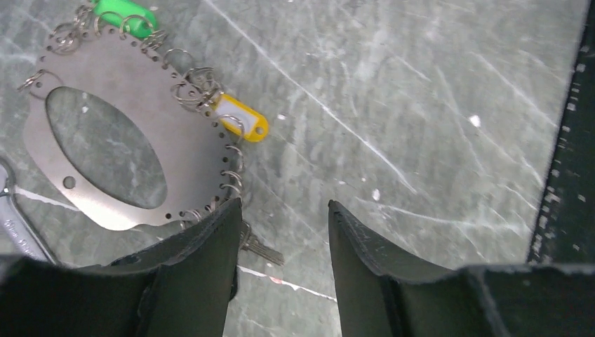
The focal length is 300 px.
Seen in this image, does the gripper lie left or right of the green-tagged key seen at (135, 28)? right
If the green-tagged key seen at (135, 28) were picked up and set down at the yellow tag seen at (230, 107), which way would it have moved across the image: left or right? right
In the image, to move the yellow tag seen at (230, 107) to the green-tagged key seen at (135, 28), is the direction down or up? up
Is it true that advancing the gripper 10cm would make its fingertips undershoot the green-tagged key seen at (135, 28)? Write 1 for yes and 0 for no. 1
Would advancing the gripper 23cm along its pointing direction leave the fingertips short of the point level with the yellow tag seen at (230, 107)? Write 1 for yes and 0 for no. 0
